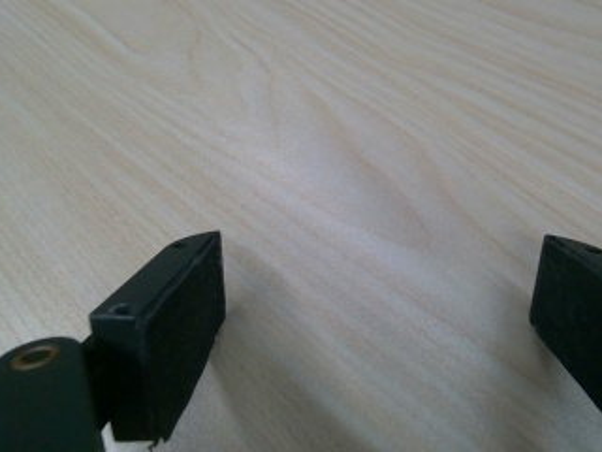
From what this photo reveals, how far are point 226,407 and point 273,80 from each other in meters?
0.106

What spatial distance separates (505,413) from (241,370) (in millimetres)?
63

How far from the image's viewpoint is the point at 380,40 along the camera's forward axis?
0.153m

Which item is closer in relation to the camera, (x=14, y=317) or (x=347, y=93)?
(x=14, y=317)

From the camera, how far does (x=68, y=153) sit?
5.37 inches

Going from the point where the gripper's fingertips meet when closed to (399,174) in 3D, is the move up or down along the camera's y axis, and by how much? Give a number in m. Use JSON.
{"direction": "up", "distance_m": 0.022}

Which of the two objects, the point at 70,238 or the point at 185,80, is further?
the point at 185,80

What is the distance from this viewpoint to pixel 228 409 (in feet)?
0.315

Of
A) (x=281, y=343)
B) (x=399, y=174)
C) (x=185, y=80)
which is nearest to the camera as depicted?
(x=281, y=343)

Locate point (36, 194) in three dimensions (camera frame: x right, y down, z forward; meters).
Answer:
(-0.079, -0.009, 0.130)

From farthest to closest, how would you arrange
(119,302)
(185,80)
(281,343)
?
(185,80) → (281,343) → (119,302)

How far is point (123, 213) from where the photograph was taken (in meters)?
0.124

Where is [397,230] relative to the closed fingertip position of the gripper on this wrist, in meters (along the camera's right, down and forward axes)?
(0.009, -0.005, 0.003)

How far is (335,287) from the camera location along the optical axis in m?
0.108

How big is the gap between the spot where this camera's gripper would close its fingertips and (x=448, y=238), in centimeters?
2.3

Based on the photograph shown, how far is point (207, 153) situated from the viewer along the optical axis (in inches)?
5.21

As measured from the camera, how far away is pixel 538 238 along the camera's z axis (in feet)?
0.361

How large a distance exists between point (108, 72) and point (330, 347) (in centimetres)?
12.6

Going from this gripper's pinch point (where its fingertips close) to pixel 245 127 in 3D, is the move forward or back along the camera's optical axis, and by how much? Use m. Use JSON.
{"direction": "forward", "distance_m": 0.025}

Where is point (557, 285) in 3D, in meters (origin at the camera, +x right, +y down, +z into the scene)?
(0.050, 0.012, 0.076)

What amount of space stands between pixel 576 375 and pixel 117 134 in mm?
142

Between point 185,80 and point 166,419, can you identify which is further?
point 185,80

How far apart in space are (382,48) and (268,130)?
57mm

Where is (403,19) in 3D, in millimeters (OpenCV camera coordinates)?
(41, -82, 158)

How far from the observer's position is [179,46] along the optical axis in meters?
0.158

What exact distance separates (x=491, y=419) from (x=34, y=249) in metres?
0.127

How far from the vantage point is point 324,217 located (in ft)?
0.388
